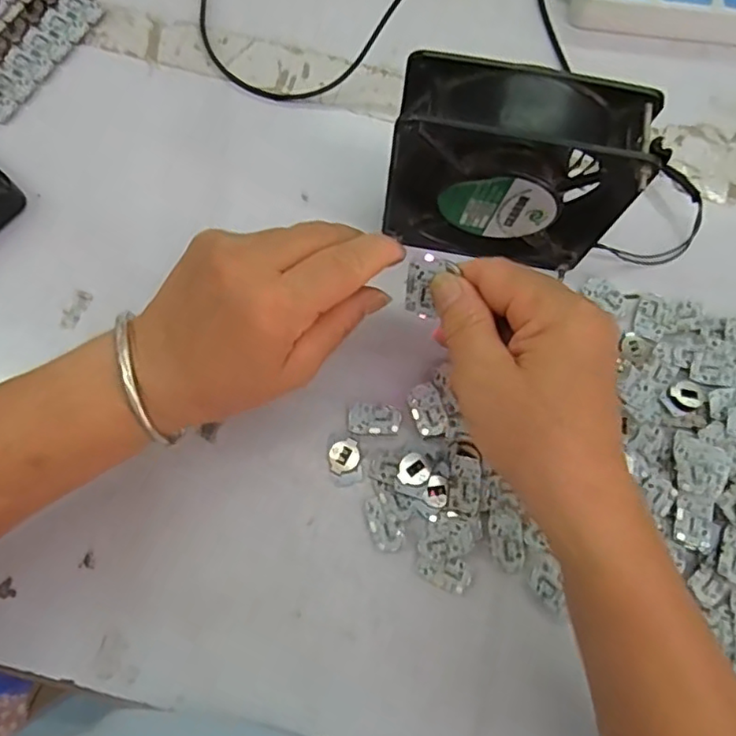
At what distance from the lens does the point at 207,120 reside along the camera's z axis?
39.2cm

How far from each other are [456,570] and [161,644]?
0.161 m

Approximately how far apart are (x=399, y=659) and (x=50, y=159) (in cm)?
36.4

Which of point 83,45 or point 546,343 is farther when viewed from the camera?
point 83,45

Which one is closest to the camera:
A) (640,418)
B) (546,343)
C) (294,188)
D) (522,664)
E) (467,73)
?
(546,343)

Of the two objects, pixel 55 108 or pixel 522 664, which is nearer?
pixel 522 664

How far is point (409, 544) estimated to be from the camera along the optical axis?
33.0 centimetres

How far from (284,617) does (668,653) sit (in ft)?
0.612

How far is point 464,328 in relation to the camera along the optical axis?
0.255m

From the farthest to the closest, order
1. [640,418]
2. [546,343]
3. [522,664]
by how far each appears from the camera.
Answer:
[640,418] > [522,664] > [546,343]

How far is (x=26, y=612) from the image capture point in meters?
0.321

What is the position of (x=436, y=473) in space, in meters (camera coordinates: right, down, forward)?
(0.038, 0.059, 0.338)

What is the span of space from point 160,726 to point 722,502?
1.034 ft

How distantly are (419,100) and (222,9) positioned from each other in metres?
0.207

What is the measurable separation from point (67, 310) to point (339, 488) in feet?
0.631

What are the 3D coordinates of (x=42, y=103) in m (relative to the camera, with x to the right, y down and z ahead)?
(-0.213, -0.172, 0.397)

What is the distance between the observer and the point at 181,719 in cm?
30.7

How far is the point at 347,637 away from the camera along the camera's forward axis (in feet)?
1.062

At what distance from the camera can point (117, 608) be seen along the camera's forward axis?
0.324m

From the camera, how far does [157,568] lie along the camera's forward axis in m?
0.330

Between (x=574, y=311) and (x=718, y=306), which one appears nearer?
(x=574, y=311)

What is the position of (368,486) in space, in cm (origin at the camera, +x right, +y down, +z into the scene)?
(0.0, 6.6, 33.9)

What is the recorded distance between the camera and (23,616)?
1.052 feet
